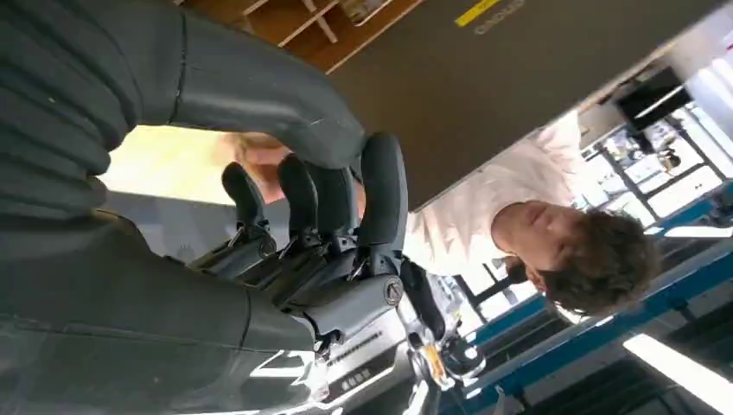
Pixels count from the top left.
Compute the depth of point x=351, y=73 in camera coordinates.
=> 40.9 cm.
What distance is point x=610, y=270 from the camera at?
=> 66.7 cm.
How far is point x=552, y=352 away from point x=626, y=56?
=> ~415.6 cm
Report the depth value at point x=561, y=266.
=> Around 71.9 cm.
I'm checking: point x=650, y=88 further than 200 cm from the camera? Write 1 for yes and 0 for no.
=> 1
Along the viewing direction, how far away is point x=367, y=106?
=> Looks like 38.9 cm.
